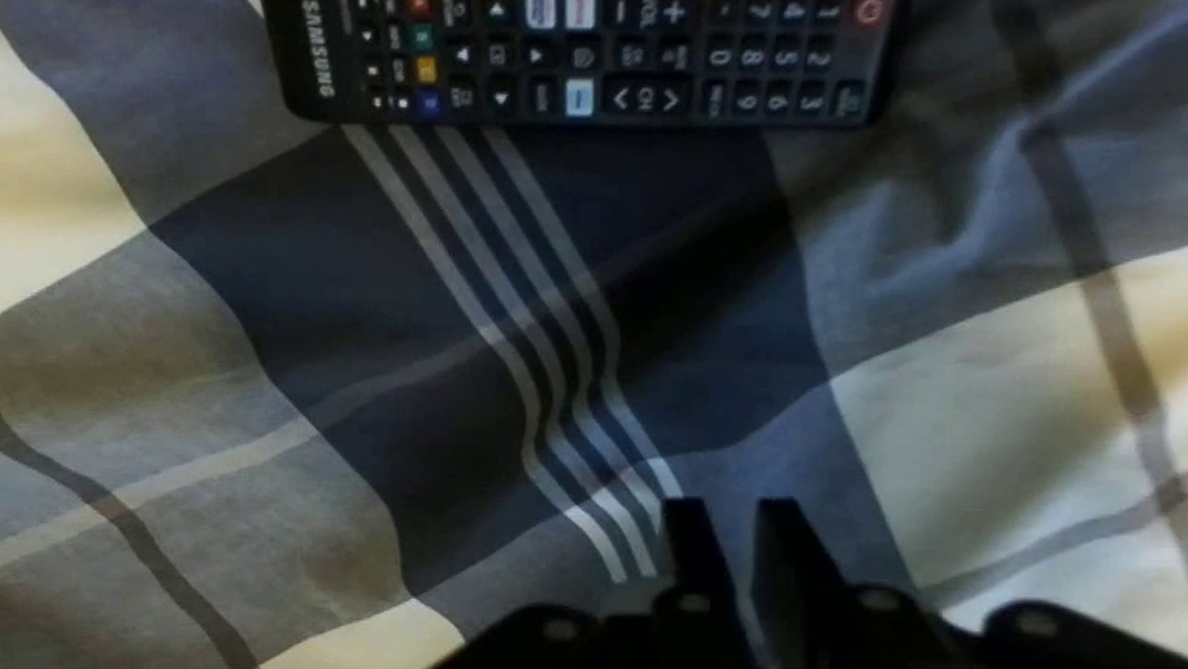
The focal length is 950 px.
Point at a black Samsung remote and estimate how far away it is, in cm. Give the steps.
Position in the image: (486, 46)
Edges: (273, 46), (893, 46)
Apparent size = 893 - 273 = 620 px
Real size ≈ 16.3 cm
Depth = focal length × real size / apparent size = 950 × 16.3 / 620 = 25.0 cm
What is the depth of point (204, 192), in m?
0.277
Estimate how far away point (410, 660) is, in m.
0.340
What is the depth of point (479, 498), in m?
0.314
